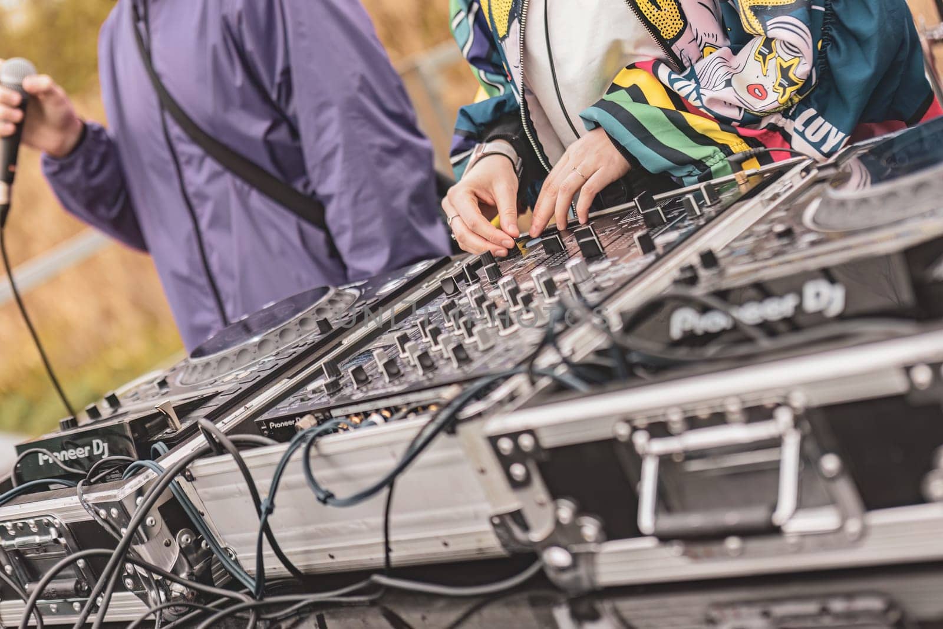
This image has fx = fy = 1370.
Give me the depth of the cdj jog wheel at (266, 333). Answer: 140 cm.
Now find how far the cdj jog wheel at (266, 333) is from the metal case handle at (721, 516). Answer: 70 cm.
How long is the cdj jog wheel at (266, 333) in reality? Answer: 21 cm.
